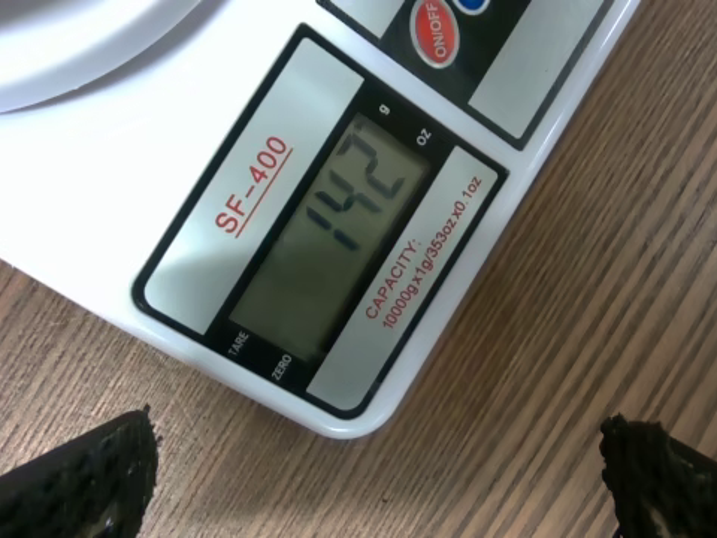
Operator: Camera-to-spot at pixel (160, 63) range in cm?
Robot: 10 cm
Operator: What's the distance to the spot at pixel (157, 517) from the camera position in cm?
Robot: 12 cm
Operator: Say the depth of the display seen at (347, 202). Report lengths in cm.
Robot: 10 cm
